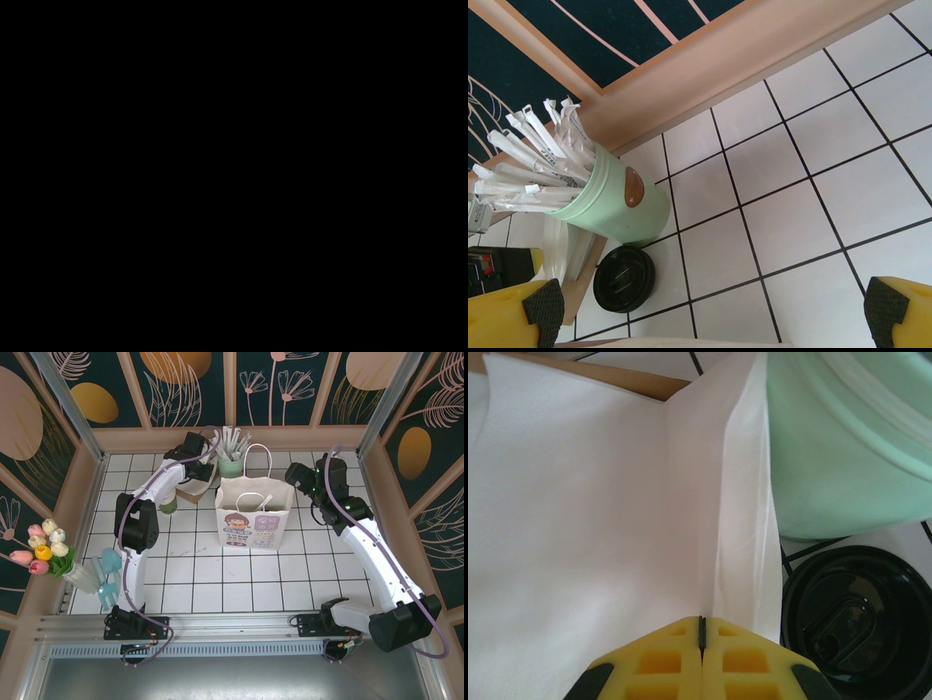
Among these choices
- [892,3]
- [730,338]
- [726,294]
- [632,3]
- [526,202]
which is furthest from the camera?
[892,3]

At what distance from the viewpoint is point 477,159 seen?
59.6 cm

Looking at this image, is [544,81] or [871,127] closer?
[871,127]

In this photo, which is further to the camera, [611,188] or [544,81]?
[544,81]

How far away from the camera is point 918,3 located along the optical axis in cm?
43.8

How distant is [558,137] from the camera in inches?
12.94

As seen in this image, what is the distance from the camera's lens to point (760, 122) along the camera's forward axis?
0.475 metres

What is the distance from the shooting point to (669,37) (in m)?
0.469

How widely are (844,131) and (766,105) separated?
0.427ft

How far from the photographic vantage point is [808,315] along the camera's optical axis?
329mm

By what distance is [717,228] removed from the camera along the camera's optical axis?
0.430 meters

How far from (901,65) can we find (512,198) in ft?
1.650

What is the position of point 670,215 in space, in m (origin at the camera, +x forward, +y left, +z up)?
(0.479, 0.045, -0.063)

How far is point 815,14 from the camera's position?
1.560 feet

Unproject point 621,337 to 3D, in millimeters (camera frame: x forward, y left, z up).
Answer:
(425, 109, -224)

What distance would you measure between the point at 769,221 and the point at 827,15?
1.098 ft

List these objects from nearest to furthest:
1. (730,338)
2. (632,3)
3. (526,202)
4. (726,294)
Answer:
1. (526,202)
2. (730,338)
3. (726,294)
4. (632,3)

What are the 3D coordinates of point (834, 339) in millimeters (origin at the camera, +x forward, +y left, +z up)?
(308, -136, -167)

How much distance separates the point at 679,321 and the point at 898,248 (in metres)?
0.269

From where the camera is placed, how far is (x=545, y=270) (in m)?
0.474

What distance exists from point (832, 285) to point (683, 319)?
0.614 ft

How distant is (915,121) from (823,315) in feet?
0.820

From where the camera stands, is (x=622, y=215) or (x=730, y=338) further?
(x=622, y=215)
